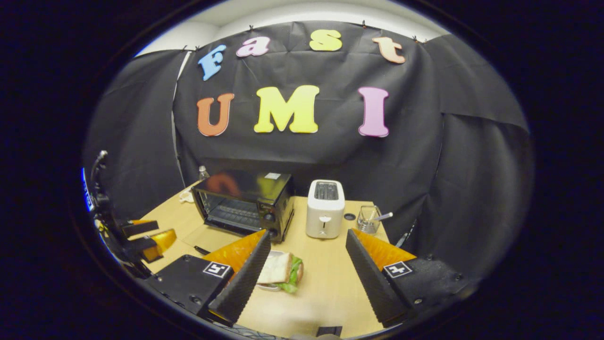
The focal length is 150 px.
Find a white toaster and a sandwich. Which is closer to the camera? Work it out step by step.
White toaster: pixel (326, 192), depth: about 49.6 cm
Sandwich: pixel (281, 273), depth: about 25.0 cm
Compare the depths: 25.0 < 49.6
Closer: sandwich
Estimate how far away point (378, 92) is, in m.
0.588
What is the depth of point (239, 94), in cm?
70.0
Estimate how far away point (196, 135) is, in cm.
79.5
